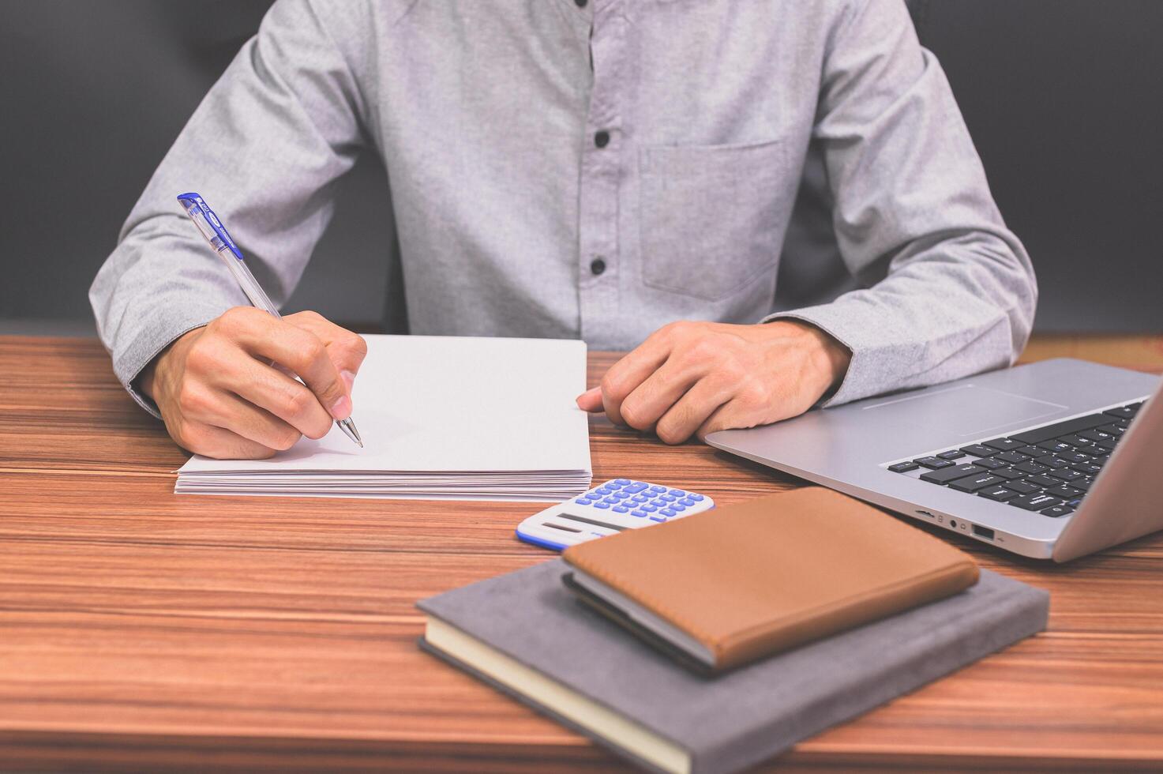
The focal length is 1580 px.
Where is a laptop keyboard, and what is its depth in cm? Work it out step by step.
Position in the image: (1030, 462)
Edge pixels: (889, 469), (1116, 444)
Apparent size = √((1116 − 889)² + (469 − 444)²) = 228 px
True size ≈ 11.3 cm
Depth = focal length × true size / apparent size = 1580 × 11.3 / 228 = 78.3 cm
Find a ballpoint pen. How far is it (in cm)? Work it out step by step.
Position in the image: (241, 270)
Edge pixels: (185, 193), (362, 445)
Apparent size = √((362 − 185)² + (445 − 193)²) = 308 px
True size ≈ 16.1 cm
Depth = focal length × true size / apparent size = 1580 × 16.1 / 308 = 82.6 cm
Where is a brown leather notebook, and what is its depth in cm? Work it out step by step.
Position in the image: (765, 574)
Edge pixels: (567, 584), (971, 560)
Apparent size = √((971 − 567)² + (584 − 560)²) = 405 px
True size ≈ 15.5 cm
Depth = focal length × true size / apparent size = 1580 × 15.5 / 405 = 60.5 cm
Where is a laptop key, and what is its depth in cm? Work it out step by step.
Position in the image: (1059, 429)
Edge pixels: (1013, 439), (1106, 417)
Apparent size = √((1106 − 1013)² + (439 − 417)²) = 96 px
True size ≈ 5.1 cm
Depth = focal length × true size / apparent size = 1580 × 5.1 / 96 = 83.9 cm
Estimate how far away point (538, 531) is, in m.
0.707
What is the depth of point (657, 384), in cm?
85.1
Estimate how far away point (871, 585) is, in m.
0.603
